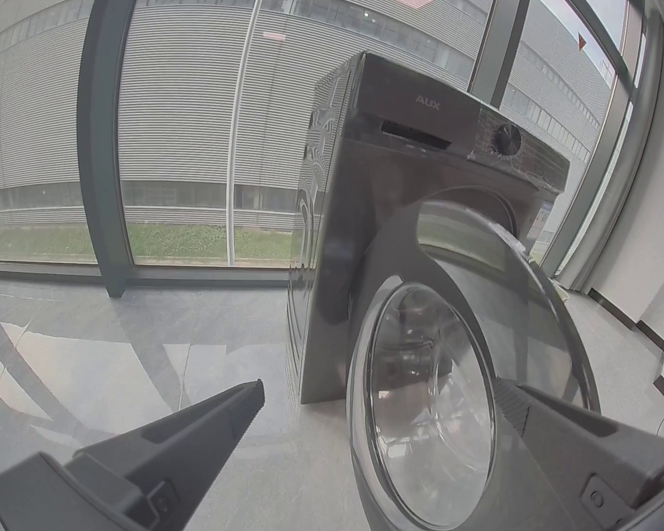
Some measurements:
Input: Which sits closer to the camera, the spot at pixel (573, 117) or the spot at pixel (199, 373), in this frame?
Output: spot at pixel (199, 373)
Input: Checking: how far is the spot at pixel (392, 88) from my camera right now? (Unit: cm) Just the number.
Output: 27.1
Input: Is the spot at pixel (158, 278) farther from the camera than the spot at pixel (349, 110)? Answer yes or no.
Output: yes
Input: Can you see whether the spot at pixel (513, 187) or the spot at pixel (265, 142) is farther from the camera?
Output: spot at pixel (265, 142)
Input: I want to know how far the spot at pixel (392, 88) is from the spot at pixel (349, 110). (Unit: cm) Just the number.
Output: 6.7
